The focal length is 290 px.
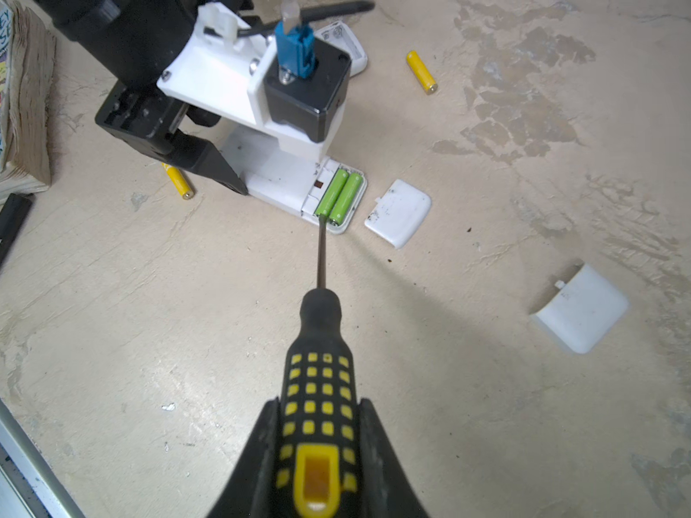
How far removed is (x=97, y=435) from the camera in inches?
7.73

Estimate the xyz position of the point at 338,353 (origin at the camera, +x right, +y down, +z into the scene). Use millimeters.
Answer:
(-2, 26, 88)

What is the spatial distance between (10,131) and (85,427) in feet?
0.815

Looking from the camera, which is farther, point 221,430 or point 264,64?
point 221,430

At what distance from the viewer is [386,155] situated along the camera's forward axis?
0.258 meters

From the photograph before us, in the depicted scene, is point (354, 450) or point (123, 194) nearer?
point (354, 450)

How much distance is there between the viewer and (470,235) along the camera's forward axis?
0.239 meters

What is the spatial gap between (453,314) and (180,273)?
0.216 m

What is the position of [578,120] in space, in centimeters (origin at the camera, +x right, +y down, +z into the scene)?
(19.5, -11.0, 26.7)

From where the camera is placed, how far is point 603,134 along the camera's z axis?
0.864ft

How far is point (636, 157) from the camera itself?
0.845ft

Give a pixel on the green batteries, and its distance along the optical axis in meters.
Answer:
[343,198], 0.230 meters

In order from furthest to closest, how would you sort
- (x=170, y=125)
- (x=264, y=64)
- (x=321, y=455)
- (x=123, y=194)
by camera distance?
(x=123, y=194), (x=170, y=125), (x=264, y=64), (x=321, y=455)

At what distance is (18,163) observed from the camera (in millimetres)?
220

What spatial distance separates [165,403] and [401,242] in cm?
21.0

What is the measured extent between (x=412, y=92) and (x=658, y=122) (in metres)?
0.198

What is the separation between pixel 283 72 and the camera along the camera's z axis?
12.3 centimetres

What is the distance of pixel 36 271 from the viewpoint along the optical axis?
0.228 meters
